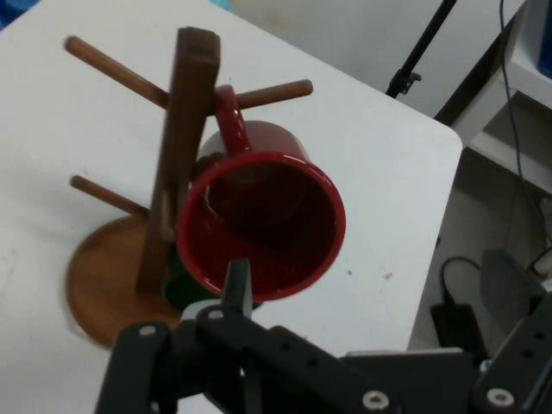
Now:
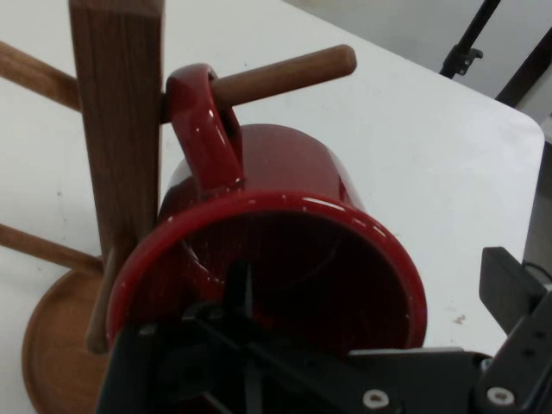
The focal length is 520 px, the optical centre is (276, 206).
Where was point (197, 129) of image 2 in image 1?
[228, 120]
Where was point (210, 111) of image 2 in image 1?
[235, 111]
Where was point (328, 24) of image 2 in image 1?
[296, 48]
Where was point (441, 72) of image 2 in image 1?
[387, 91]
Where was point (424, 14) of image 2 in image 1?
[378, 40]
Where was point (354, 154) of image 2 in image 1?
[313, 152]
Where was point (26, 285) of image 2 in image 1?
[64, 239]
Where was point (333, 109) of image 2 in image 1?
[298, 117]
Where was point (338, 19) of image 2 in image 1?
[305, 40]
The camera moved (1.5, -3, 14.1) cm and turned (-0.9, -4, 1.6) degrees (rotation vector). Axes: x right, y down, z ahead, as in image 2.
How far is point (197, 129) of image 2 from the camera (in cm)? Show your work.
Same point in image 1: (228, 120)
Lens distortion: small
Corrected for the turn = (228, 120) rotated by (0.9, 4, -1.6) degrees = (262, 113)
Disparity in x = 262 - 197 = 65 px
Pixels from centre = 262 - 276 = -14 px
Depth = (focal length · move right - pixels from centre · move ahead) / disparity = (520 · 1.5 - (-14) · 14.1) / 65 = (780 - (-197.4)) / 65 = 977.4 / 65 = 15.0 cm
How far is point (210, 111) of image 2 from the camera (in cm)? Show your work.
Same point in image 1: (235, 111)
Lens distortion: small
Corrected for the turn = (235, 111) rotated by (0.9, 4, -1.6) degrees = (269, 104)
Disparity in x = 269 - 210 = 59 px
Pixels from centre = 269 - 276 = -7 px
Depth = (focal length · move right - pixels from centre · move ahead) / disparity = (520 · 1.5 - (-7) · 14.1) / 59 = (780 - (-98.7)) / 59 = 878.7 / 59 = 14.9 cm
